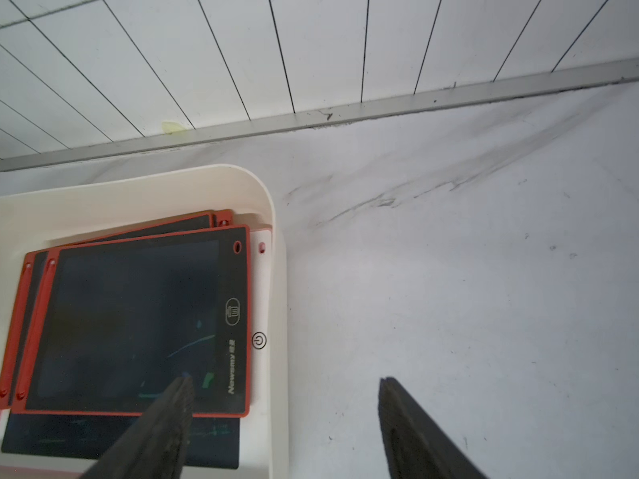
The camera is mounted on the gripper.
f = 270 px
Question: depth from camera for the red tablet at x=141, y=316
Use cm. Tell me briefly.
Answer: About 25 centimetres.

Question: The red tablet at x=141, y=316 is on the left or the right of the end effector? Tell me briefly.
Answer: Left, no doubt.

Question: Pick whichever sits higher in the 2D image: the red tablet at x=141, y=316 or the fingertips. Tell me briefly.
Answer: The red tablet at x=141, y=316 is higher in the 2D image.

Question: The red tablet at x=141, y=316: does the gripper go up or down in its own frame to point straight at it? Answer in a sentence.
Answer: It's down in the gripper's frame.

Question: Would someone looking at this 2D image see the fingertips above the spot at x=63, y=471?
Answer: Yes.

